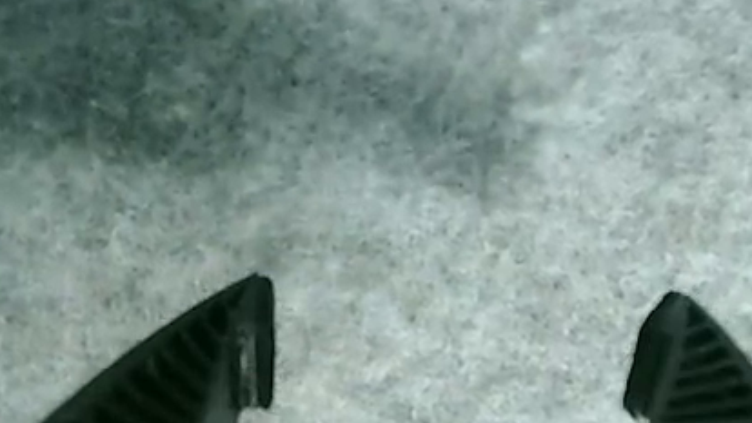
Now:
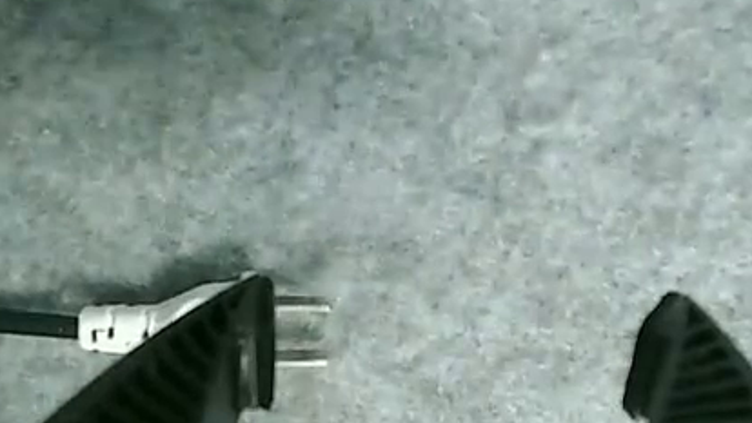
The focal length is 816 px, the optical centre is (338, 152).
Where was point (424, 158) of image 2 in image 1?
[399, 145]
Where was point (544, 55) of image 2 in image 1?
[543, 25]
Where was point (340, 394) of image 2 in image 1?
[299, 420]
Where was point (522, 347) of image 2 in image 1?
[511, 366]
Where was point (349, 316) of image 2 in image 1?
[310, 329]
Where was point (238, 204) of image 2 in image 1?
[176, 196]
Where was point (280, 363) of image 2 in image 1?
hidden
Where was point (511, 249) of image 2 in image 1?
[500, 254]
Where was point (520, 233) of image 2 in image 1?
[511, 235]
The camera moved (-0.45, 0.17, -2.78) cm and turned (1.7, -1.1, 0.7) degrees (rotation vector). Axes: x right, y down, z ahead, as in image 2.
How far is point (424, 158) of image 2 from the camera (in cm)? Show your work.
Match in image 1: (399, 145)
Lens distortion: small
With the camera's turn undone = (399, 145) rotated by (-1.7, 1.1, -0.7) degrees = (415, 168)
Shift in y = 168 - 158 = 10 px
Pixels from centre = 168 - 152 = 16 px
Depth = (focal length * move down - pixels from centre * move ahead) / shift = (816 * 0.17 - 16 * (-2.78)) / 10 = (138.72 - (-44.48)) / 10 = 183.2 / 10 = 18.3 cm
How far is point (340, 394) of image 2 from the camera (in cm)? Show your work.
Match in image 1: (299, 420)
Lens distortion: small
With the camera's turn undone = (299, 420) rotated by (-1.7, 1.1, -0.7) degrees = (318, 447)
Shift in y = 447 - 394 = 53 px
Pixels from centre = 447 - 152 = 295 px
Depth = (focal length * move down - pixels from centre * move ahead) / shift = (816 * 0.17 - 295 * (-2.78)) / 53 = (138.72 - (-820.1)) / 53 = 958.82 / 53 = 18.1 cm
